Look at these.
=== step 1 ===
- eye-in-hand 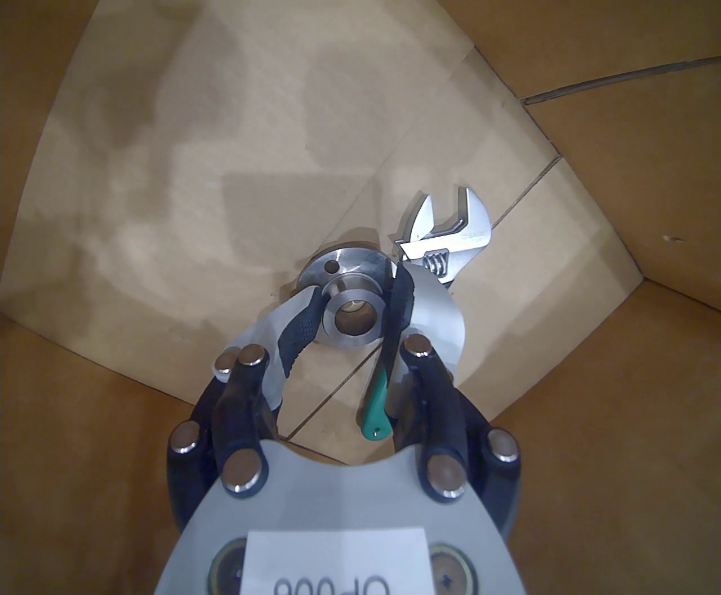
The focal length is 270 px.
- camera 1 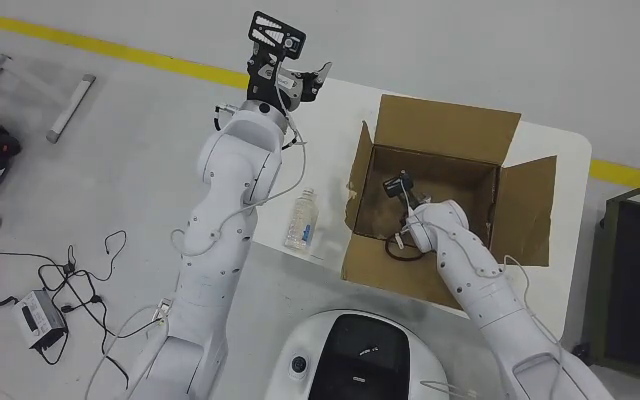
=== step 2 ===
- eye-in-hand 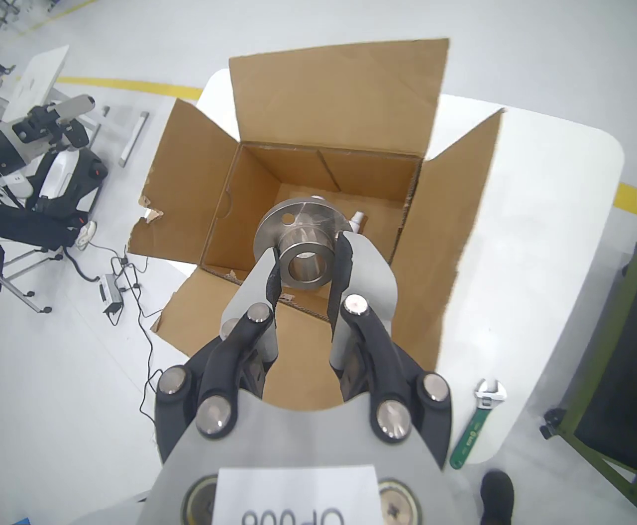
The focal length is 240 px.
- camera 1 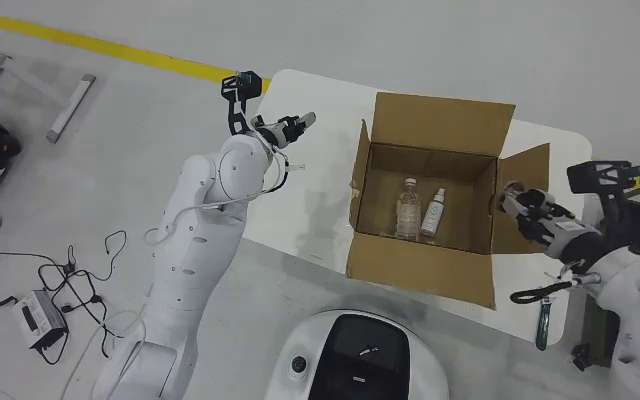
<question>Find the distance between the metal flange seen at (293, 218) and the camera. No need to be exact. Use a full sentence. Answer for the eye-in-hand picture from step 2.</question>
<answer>Seen from the camera, the metal flange seen at (293, 218) lies at a depth of 0.13 metres.</answer>
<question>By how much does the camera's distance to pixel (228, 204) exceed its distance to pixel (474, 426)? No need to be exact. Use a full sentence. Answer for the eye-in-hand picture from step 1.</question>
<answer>Taking pixel (474, 426) as the reference, pixel (228, 204) is farther away by 0.04 metres.</answer>
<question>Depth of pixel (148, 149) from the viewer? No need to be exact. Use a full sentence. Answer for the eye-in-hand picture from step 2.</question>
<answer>The depth of pixel (148, 149) is 1.77 metres.</answer>
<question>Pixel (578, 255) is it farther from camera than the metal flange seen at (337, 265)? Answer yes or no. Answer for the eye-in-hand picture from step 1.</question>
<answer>yes</answer>
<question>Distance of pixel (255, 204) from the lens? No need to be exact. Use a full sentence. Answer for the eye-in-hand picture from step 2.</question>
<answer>The depth of pixel (255, 204) is 0.49 metres.</answer>
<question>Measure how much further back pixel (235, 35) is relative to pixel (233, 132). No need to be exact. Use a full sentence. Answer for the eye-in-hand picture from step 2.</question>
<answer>The front-to-back separation from pixel (233, 132) back to pixel (235, 35) is 0.99 metres.</answer>
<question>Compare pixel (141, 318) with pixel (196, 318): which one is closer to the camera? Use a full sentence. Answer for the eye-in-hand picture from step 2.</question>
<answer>Looking at pixel (141, 318) and pixel (196, 318), what sits nearer the lens is pixel (196, 318).</answer>
